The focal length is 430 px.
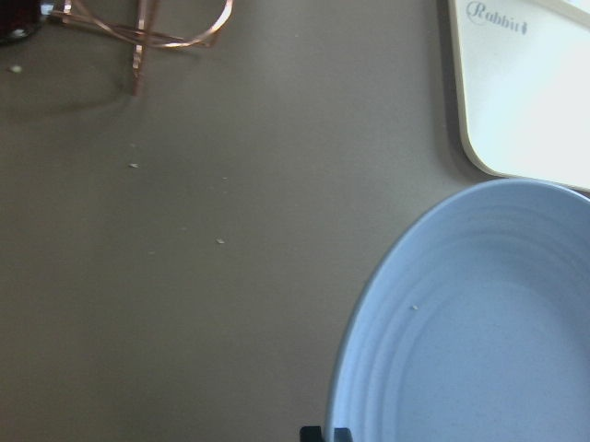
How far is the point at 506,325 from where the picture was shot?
204 mm

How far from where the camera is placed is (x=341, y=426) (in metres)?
0.162

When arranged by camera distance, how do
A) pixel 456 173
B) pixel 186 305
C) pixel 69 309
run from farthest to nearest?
pixel 456 173
pixel 186 305
pixel 69 309

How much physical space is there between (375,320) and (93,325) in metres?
0.151

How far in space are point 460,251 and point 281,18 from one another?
0.743 feet

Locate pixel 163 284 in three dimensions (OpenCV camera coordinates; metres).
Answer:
(-0.076, 0.036, 0.248)

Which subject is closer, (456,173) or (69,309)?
(69,309)

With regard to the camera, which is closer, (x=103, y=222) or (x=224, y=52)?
(x=103, y=222)

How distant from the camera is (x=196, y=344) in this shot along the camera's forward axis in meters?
0.249

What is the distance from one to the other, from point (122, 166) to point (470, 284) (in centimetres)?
20.1

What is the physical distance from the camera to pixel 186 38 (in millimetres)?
286

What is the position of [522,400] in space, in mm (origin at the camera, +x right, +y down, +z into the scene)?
(107, 83, 201)

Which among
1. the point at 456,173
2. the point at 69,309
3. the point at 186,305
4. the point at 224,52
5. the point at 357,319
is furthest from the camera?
the point at 456,173

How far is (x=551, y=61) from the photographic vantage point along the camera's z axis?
18.01 inches

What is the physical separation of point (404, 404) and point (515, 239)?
0.307ft

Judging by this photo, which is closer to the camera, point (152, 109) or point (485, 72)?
point (152, 109)

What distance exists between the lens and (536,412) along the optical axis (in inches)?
7.94

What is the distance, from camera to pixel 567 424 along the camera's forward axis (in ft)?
0.676

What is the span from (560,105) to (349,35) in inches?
10.04

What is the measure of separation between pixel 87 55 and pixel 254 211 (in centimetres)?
13.7

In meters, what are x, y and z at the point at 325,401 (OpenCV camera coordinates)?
(0.020, 0.115, 0.275)

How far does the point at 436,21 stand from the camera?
0.395 metres

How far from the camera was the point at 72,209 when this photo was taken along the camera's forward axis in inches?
9.30
